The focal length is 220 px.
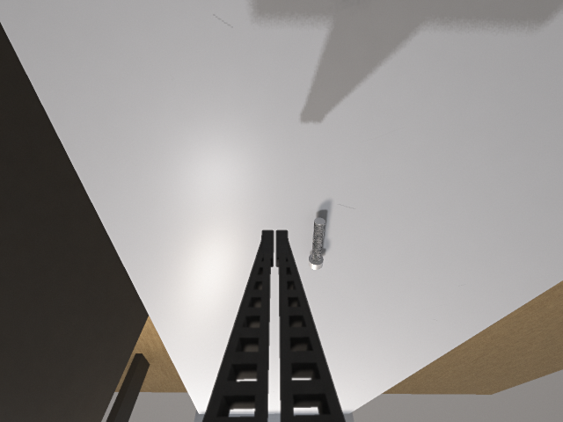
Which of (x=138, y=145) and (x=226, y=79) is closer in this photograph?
(x=226, y=79)

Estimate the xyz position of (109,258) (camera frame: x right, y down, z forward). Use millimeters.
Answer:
(-537, 147, 688)

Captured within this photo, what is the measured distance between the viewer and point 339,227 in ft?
0.699

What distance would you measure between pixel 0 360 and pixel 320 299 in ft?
1.983

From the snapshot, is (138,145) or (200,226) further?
(200,226)

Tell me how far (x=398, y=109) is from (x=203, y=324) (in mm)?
364

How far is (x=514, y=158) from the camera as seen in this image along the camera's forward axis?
0.171m

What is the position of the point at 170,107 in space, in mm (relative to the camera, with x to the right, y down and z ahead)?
(-72, -67, 143)

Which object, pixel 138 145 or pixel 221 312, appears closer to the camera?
pixel 138 145

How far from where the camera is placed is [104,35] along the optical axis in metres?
0.119

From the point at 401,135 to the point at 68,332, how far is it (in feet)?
2.701

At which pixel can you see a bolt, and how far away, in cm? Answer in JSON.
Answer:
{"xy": [317, 244], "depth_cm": 21.1}

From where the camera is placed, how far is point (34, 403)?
19.03 inches

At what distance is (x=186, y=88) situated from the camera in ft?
0.446

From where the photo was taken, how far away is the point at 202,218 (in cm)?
20.2

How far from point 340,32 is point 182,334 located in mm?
425

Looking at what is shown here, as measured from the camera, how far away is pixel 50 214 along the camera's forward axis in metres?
0.481

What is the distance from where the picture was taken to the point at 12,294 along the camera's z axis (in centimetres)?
41.9
